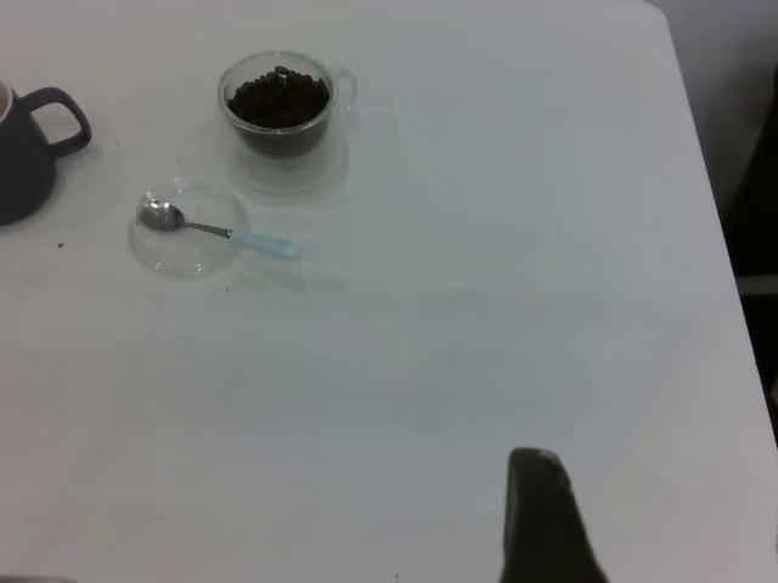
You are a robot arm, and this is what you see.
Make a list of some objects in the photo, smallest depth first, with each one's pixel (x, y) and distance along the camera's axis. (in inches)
clear glass cup: [299, 141]; 21.5 in
clear glass cup: [184, 252]; 21.9 in
spoon with blue handle: [157, 215]; 22.4 in
brown coffee beans: [281, 97]; 22.4 in

